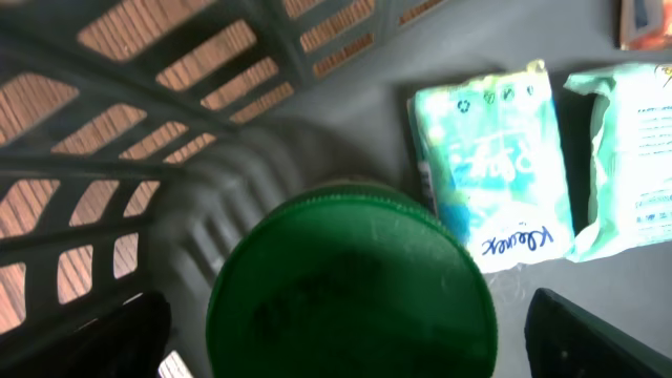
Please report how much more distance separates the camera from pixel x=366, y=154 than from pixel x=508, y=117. about 1.4 in
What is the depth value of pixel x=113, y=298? about 5.2 in
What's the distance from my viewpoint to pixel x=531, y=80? about 4.7 in
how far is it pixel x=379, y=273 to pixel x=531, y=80 about 3.7 in
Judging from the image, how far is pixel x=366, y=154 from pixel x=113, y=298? about 4.7 in
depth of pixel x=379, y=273 about 3.0 in
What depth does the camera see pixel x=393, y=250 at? about 2.9 in
